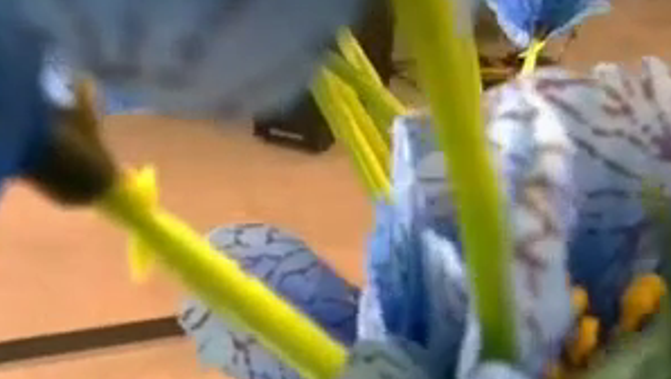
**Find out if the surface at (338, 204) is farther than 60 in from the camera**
yes

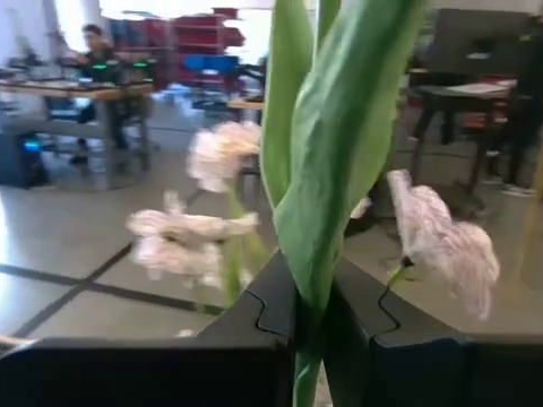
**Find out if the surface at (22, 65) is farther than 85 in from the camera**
yes

